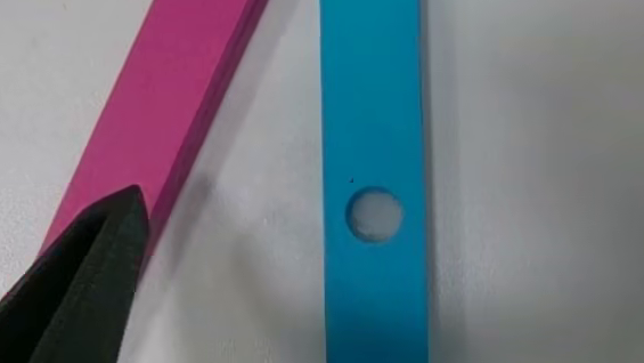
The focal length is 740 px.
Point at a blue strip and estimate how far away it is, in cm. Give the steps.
Location: (376, 272)
Opposite edges: (323, 229), (425, 227)
Span in the image = sqrt((425 - 323)^2 + (229 - 227)^2) = 102 px
Real span: about 1.8 cm
Distance from the camera = focal length * real span / span in the image = 740 * 1.8 / 102 = 13.1 cm
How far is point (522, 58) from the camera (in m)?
0.137
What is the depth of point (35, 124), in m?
0.148
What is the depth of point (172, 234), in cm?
14.2
